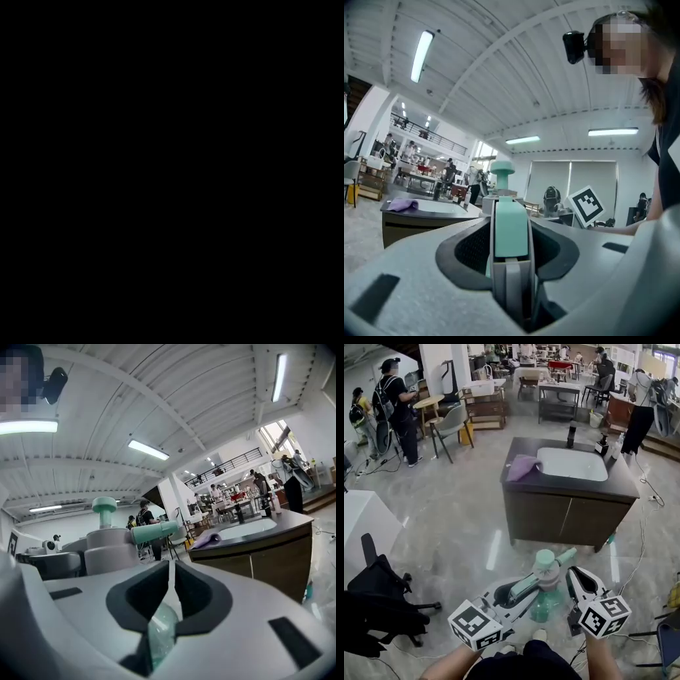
direct distance the spot at x=560, y=117–the worktop at x=421, y=220 (feet):
9
depth at the spot at x=590, y=180 (feet):
11
the worktop at x=421, y=220/the spot at x=560, y=117 closer to camera:
worktop at x=421, y=220
the spot at x=570, y=180 → the spot at x=465, y=152 length (feet):
22
depth of the spot at x=465, y=152 (feet):
22
